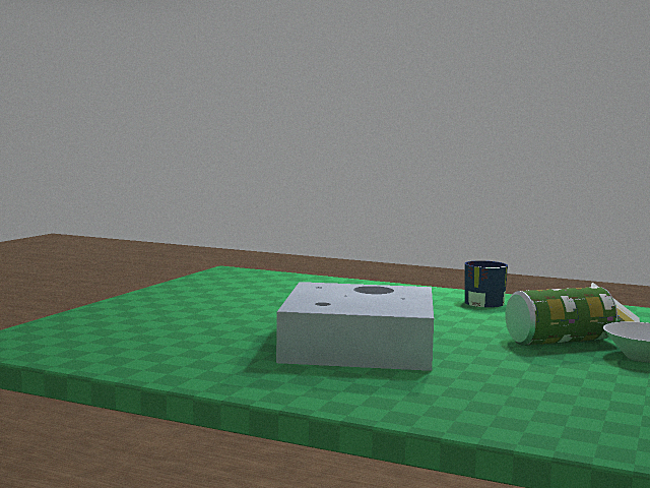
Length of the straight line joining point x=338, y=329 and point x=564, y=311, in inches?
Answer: 11.2
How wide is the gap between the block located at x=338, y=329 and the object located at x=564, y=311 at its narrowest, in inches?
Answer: 3.6
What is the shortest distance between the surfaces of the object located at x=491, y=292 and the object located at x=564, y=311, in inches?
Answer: 6.2
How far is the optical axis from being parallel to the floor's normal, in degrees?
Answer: 82
